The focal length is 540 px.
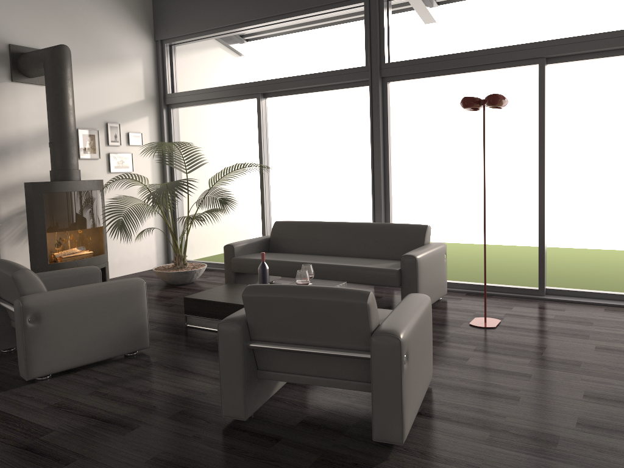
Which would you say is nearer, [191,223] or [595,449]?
[595,449]

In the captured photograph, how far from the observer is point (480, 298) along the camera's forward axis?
5117mm

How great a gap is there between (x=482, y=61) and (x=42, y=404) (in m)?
4.54

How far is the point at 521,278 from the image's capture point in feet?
19.6

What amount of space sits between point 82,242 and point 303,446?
413 cm

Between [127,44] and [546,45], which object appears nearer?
[546,45]

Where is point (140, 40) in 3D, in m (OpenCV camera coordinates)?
(-2.25, -2.26, 7.09)

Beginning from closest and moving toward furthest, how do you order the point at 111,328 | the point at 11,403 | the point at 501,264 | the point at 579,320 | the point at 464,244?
the point at 11,403 → the point at 111,328 → the point at 579,320 → the point at 501,264 → the point at 464,244

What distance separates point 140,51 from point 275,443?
595 cm

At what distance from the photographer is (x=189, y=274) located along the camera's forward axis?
609 centimetres

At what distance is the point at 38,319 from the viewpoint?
3347mm

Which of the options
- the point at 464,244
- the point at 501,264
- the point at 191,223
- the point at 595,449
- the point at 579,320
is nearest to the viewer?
the point at 595,449

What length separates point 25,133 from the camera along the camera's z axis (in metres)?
5.79

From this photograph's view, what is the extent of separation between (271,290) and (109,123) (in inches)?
193

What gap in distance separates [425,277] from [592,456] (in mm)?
2378

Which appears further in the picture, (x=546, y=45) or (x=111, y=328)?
(x=546, y=45)

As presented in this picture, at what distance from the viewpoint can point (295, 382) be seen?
2725 mm

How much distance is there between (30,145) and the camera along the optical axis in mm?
5827

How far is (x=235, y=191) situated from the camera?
8.79 meters

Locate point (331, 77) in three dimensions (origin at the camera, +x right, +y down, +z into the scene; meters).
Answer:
(0.22, -1.51, 5.98)

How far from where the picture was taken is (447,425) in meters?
2.65

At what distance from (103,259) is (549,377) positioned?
456cm

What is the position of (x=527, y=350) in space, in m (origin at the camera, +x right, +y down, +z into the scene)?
(1.46, 0.93, 3.67)
